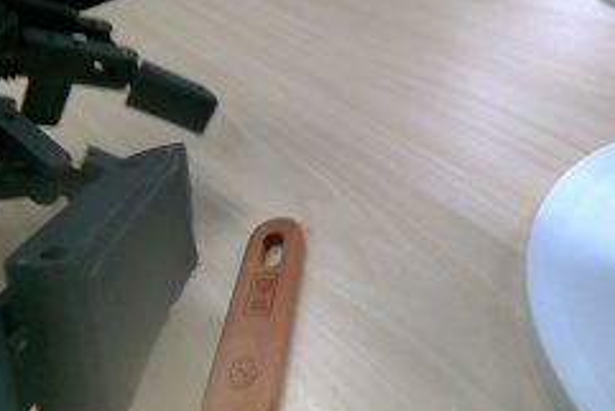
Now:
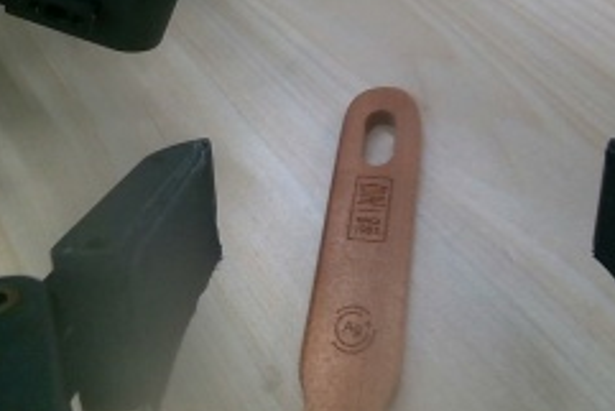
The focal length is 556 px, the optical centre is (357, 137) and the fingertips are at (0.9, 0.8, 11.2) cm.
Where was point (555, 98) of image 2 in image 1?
[399, 220]
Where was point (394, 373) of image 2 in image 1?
[269, 400]
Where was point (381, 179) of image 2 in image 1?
[270, 276]
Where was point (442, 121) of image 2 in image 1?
[321, 239]
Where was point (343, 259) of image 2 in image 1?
[239, 327]
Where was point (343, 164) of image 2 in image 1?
[245, 267]
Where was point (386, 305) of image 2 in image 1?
[266, 355]
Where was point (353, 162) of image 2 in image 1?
[252, 265]
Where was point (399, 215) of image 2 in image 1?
[281, 298]
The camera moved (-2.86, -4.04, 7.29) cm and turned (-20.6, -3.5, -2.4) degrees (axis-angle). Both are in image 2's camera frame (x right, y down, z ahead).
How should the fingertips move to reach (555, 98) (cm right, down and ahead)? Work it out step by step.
Match in image 1: (399, 220)
Lens distortion: small
With the camera's turn undone = (399, 220) rotated by (20.6, 3.5, 2.4) degrees = (435, 20)
Shift in x = 435 - 555 = -120 px
Pixels from centre = 435 - 357 = 78 px
Depth = (focal length * move right - pixels from centre * move ahead) / shift = (556 * (-2.86) - 78 * 7.29) / (-120) = (-1590.16 - 568.62) / (-120) = -2158.78 / (-120) = 18.0 cm
Right of the camera = (x - centre x) * depth / focal length = (555 - 357) * 18.0 / 556 = 6.4 cm
Down from the camera = (y - centre y) * depth / focal length = (98 - 137) * 18.0 / 556 = -1.3 cm
Offset = (right, down, depth) - fingertips = (6.4, -1.3, 18.0) - (0.9, 0.8, 11.2) = (5.5, -2.1, 6.8) cm
Is that point where the fingertips would close? no
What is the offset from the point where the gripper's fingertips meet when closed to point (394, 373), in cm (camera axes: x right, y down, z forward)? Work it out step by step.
Match in image 1: (269, 400)
Lens distortion: small
With the camera's turn undone = (269, 400) rotated by (20.6, 3.5, 2.4) degrees = (304, 179)
Shift in y = 179 - 373 = -194 px
Pixels from centre = 179 - 137 = 42 px
Depth = (focal length * move down - pixels from centre * move ahead) / shift = (556 * (-4.04) - 42 * 7.29) / (-194) = (-2246.24 - 306.18) / (-194) = -2552.42 / (-194) = 13.2 cm
Right of the camera = (x - centre x) * depth / focal length = (394 - 357) * 13.2 / 556 = 0.9 cm
Down from the camera = (y - centre y) * depth / focal length = (373 - 137) * 13.2 / 556 = 5.6 cm
Offset = (right, down, depth) - fingertips = (0.9, 5.6, 13.2) - (0.9, 0.8, 11.2) = (0.0, 4.8, 2.0) cm
Is that point where the fingertips would close? no
